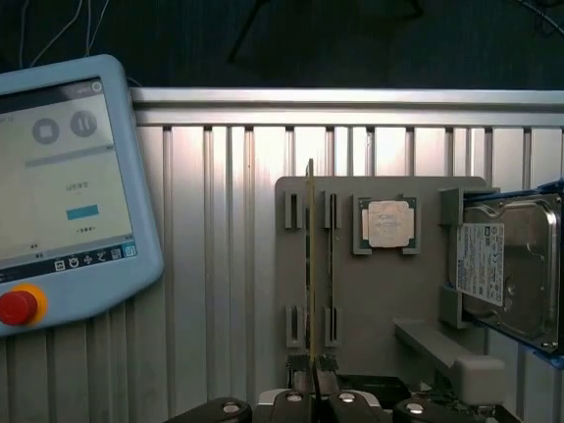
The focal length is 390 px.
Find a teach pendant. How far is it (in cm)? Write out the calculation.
Pixel: (51, 196)
Opposite edges: (24, 70), (71, 321)
Apparent size = √((71 − 24)² + (321 − 70)²) = 255 px
Actual size ≈ 22.7 cm
Depth = focal length × actual size / apparent size = 390 × 22.7 / 255 = 34.7 cm
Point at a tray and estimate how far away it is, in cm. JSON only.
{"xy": [364, 325], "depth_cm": 38.1}
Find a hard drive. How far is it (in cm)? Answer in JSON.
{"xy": [511, 270], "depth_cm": 27.4}
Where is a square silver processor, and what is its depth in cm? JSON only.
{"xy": [388, 224], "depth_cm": 36.4}
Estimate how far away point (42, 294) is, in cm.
33.9
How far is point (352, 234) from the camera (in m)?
0.375
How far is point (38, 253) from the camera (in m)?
0.343
